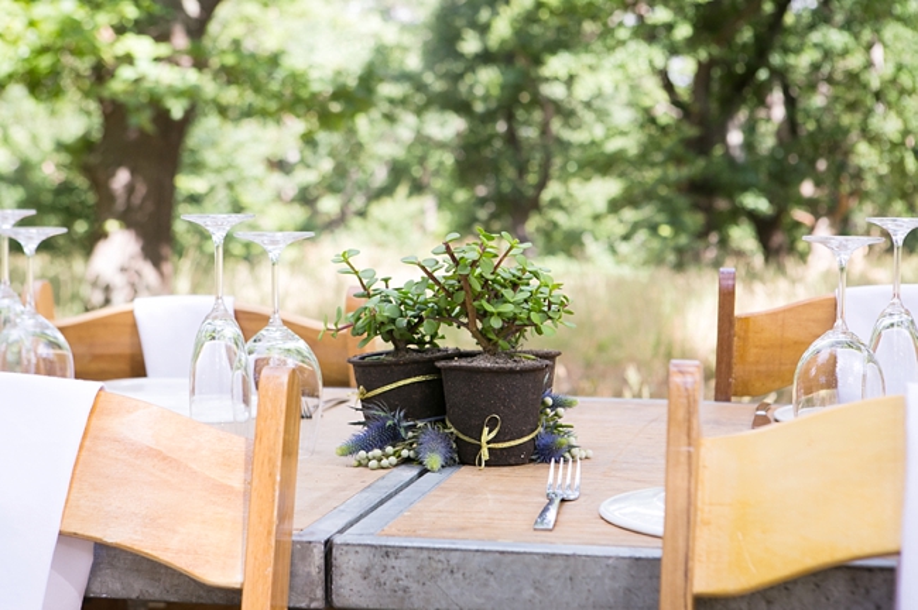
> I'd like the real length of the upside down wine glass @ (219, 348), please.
0.23 m
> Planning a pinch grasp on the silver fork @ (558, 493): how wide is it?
0.03 m
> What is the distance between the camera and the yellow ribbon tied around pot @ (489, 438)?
1.56 m
